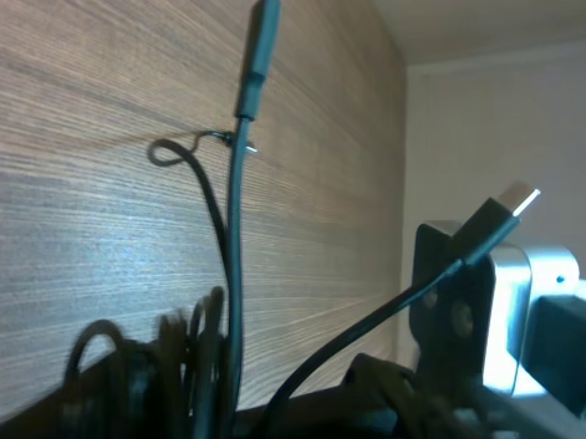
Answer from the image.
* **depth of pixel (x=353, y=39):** 62.0 cm
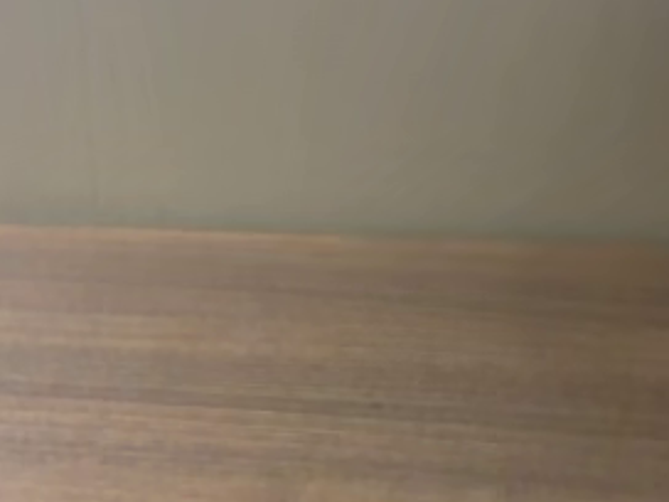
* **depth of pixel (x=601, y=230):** 64.2 cm
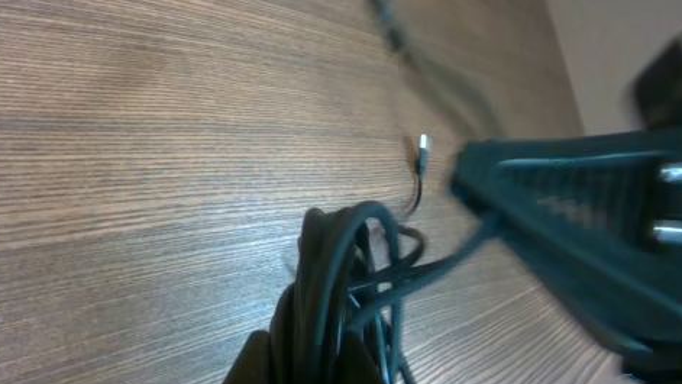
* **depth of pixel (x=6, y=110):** 19.7 cm
